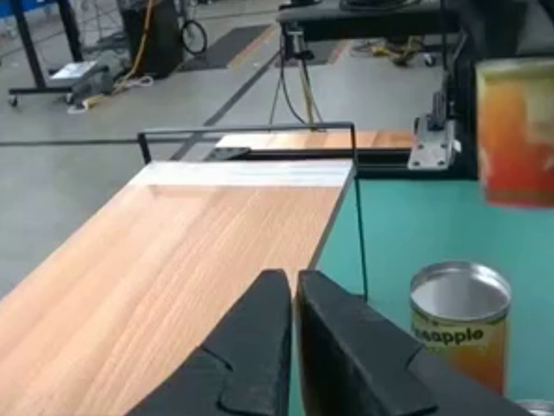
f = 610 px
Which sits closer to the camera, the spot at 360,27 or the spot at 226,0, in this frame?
the spot at 360,27
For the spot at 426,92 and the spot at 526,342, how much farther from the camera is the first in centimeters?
305.8 cm
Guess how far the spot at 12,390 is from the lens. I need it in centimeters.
31.3 cm
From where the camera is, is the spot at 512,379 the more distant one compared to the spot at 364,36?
no
